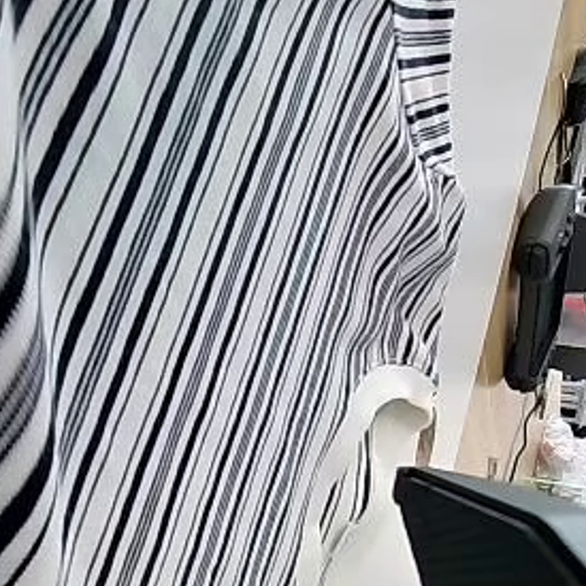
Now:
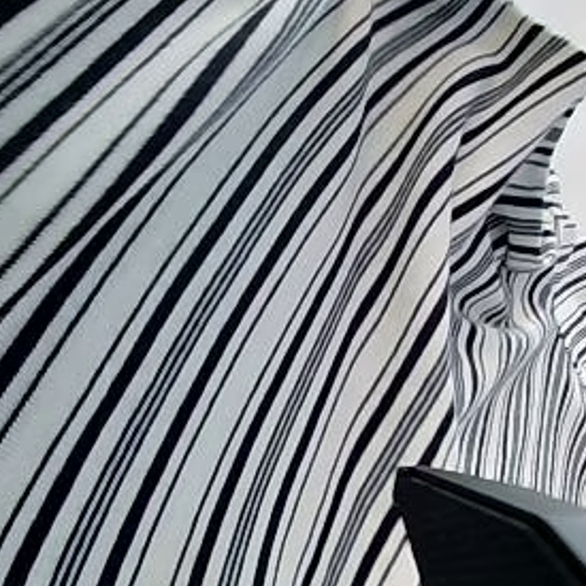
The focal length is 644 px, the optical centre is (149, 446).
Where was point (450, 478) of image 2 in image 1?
on the gripper
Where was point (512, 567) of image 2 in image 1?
on the gripper
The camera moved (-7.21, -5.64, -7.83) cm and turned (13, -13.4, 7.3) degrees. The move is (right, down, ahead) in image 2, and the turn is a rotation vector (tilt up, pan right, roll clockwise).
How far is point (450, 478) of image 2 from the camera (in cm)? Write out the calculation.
Same point in image 1: it moves with the camera, so can't triangulate
Depth by eye: about 8.9 cm
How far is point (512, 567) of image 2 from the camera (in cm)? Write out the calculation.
Same point in image 1: it moves with the camera, so can't triangulate
Depth by eye: about 7.0 cm
